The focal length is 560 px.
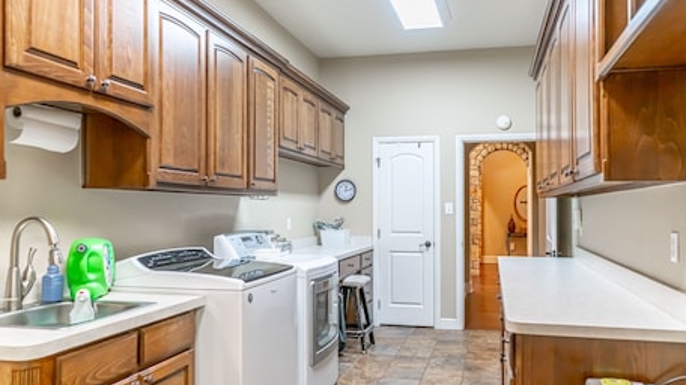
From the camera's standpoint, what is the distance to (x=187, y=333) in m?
2.47

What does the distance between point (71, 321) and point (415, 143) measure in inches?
184

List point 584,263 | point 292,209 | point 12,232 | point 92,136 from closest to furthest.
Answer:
point 12,232, point 92,136, point 584,263, point 292,209

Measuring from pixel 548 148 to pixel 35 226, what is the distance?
2881 mm

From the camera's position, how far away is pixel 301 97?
193 inches

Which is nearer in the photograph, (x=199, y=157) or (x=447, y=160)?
(x=199, y=157)

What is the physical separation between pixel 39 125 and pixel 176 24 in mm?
973

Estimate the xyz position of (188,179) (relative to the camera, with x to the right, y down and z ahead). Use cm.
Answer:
(-82, -7, 297)

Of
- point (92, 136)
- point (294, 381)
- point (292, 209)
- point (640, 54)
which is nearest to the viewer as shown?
point (640, 54)

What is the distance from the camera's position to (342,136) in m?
6.24

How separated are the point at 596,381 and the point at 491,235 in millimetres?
10214

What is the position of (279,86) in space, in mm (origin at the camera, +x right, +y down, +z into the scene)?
(-491, -807, 4311)

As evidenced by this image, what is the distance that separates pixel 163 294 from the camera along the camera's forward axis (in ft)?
8.65

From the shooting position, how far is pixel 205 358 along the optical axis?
2588 millimetres

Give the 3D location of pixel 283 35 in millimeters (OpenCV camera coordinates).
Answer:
(-574, -1508, 5446)

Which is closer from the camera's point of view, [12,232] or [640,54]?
[640,54]

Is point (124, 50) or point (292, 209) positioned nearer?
point (124, 50)

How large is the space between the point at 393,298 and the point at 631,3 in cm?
497

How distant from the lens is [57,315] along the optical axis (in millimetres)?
2125

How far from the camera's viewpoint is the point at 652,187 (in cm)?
221

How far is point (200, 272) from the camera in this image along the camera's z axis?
280cm

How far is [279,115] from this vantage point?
4.32m

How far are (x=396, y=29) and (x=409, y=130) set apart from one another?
1.20 meters
